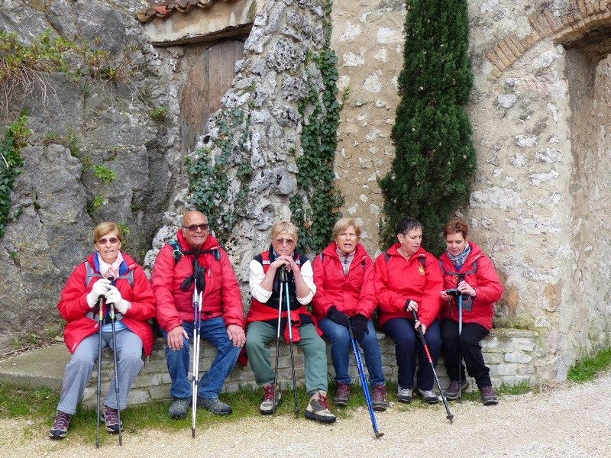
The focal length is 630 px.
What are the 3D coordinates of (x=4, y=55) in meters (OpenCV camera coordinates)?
(-2.93, -1.69, 6.14)

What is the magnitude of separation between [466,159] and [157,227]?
3.42 metres

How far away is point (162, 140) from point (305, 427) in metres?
3.97

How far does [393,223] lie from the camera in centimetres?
600

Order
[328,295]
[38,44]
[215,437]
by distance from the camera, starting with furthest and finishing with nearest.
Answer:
[38,44]
[328,295]
[215,437]

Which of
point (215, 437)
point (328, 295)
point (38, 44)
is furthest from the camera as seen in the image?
point (38, 44)

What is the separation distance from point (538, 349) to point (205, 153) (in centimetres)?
341

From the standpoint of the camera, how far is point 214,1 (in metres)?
6.68

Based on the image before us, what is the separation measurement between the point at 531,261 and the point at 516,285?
252 mm

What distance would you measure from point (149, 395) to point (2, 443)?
104 centimetres

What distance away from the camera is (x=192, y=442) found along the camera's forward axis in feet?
13.6

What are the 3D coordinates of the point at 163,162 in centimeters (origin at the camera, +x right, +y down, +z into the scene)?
(-161, -75, 717)

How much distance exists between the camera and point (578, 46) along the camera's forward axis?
5.66 meters

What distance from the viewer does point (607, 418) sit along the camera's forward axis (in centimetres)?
460

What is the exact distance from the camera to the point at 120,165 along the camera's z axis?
6.72m

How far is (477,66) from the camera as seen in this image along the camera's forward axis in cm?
584

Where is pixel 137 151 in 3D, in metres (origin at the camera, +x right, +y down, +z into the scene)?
(-1.82, -0.84, 6.84)

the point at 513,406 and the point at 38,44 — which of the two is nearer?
the point at 513,406

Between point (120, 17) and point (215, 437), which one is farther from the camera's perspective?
point (120, 17)

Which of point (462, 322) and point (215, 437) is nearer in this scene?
point (215, 437)

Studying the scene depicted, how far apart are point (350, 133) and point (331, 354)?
2420 millimetres

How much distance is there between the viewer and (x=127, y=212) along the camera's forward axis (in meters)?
6.71

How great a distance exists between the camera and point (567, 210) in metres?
5.59
